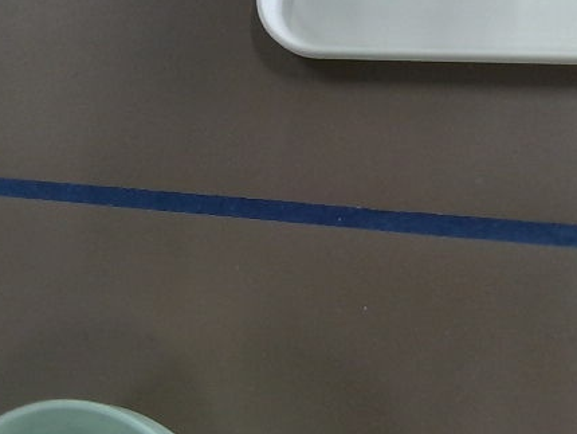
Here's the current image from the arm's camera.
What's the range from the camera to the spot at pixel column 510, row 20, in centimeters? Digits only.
28.0

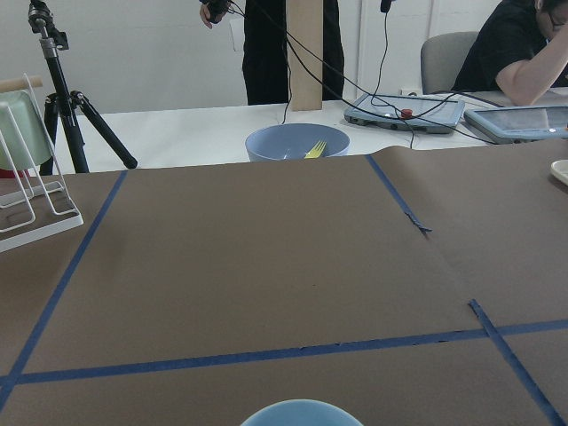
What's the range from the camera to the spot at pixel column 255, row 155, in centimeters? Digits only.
72.0

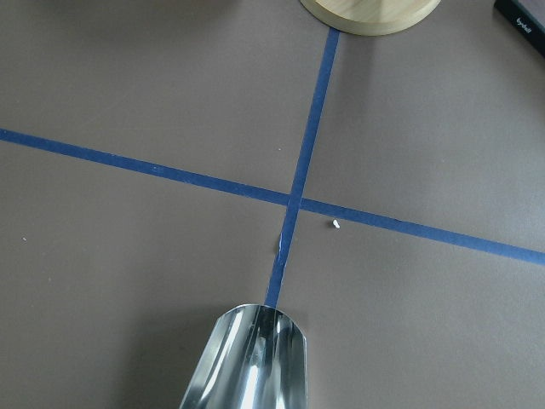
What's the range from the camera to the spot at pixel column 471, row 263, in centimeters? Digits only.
32.7

